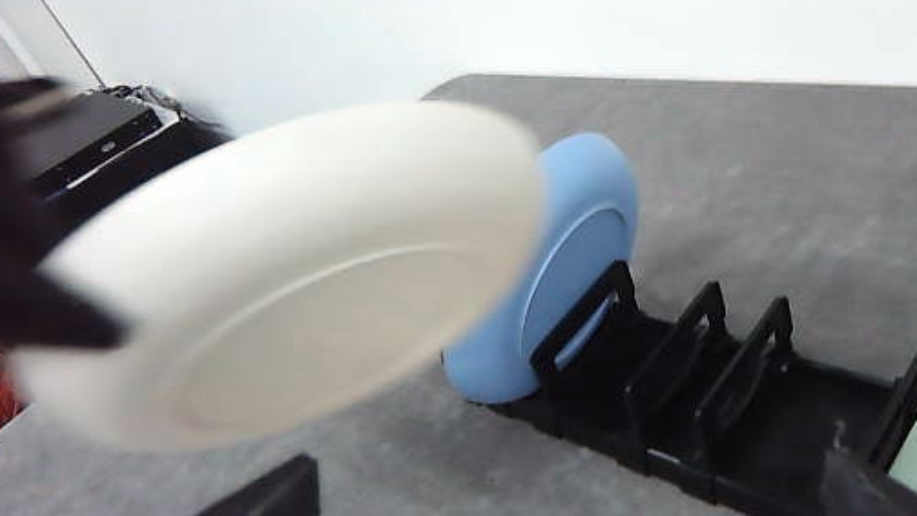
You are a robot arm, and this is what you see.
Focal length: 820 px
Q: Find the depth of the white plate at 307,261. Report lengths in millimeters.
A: 264mm.
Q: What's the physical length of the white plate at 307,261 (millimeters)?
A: 186mm.
